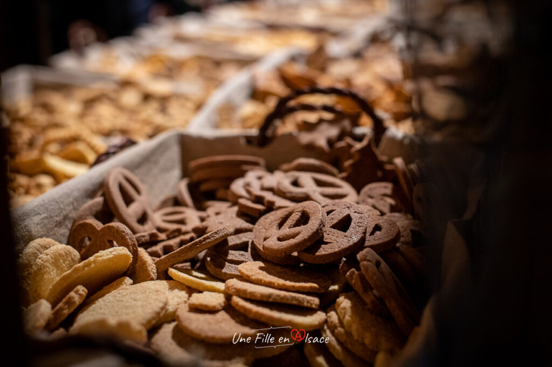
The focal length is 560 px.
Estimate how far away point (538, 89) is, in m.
0.29
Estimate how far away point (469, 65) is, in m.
0.35
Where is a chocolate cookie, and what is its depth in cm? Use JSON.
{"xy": [215, 324], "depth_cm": 36.2}
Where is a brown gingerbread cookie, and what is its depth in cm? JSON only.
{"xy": [280, 313], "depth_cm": 35.7}
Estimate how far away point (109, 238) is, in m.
0.43
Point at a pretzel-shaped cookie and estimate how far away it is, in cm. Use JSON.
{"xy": [314, 187], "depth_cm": 48.4}
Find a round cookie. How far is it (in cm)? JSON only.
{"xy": [128, 305], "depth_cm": 36.7}
